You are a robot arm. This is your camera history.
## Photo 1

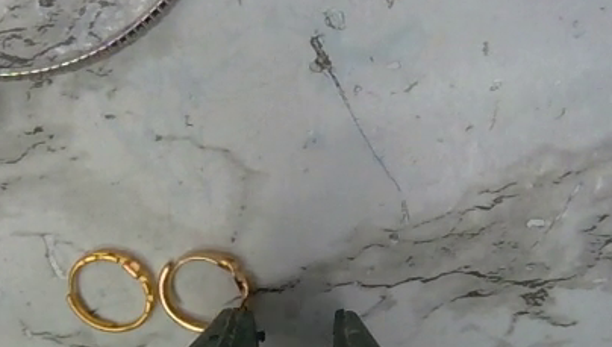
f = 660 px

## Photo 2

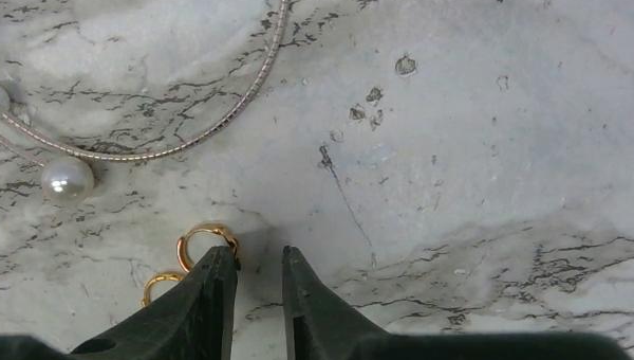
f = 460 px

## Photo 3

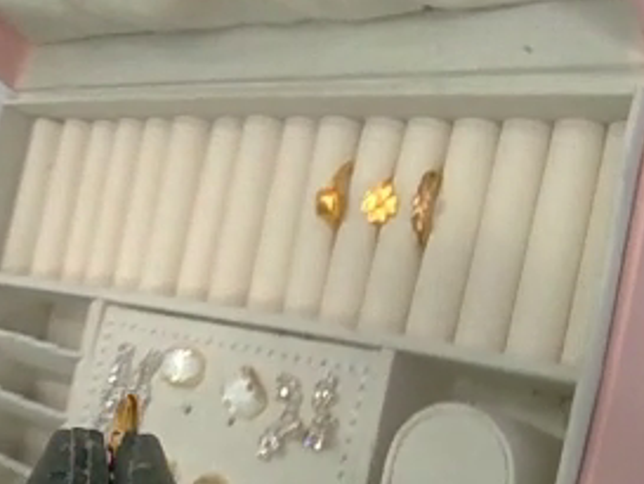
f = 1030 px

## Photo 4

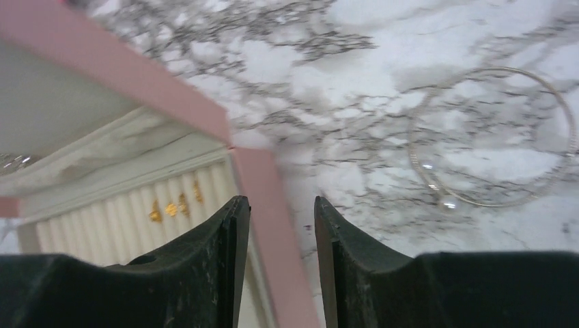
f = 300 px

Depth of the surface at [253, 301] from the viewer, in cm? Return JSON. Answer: {"value_cm": 19.6}
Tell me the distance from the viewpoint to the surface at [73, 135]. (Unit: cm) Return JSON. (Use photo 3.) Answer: {"value_cm": 35.4}
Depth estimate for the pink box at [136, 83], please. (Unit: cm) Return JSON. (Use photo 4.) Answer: {"value_cm": 13.2}
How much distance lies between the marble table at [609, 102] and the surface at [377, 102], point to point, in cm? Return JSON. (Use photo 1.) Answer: {"value_cm": 4.7}
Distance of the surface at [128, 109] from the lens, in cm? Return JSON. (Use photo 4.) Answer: {"value_cm": 16.7}
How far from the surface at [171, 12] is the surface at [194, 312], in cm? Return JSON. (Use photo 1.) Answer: {"value_cm": 6.7}
